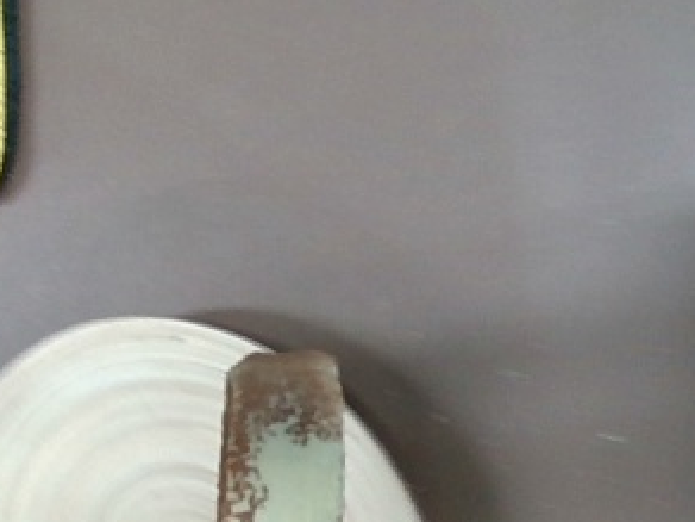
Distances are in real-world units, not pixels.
How far does point (353, 318) sit from point (339, 196)? No need to be exact.
Answer: Best guess: 63 millimeters.
Camera-to-point (339, 196) range? No need to be exact.
Answer: Close to 486 millimeters.
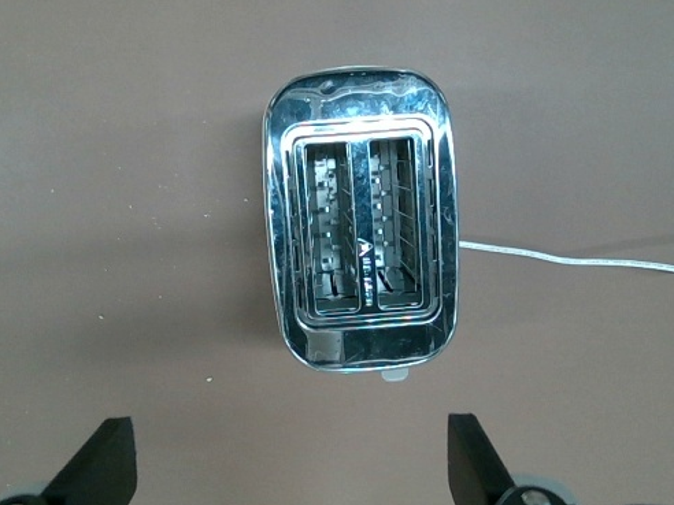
How far does the tabletop @ (92, 175) sit from the toaster @ (363, 237)? No need to be exact.
Answer: Best guess: 337 millimeters.
Camera-to-toaster @ (363, 237) range? No need to be exact.
Answer: Close to 438 millimeters.
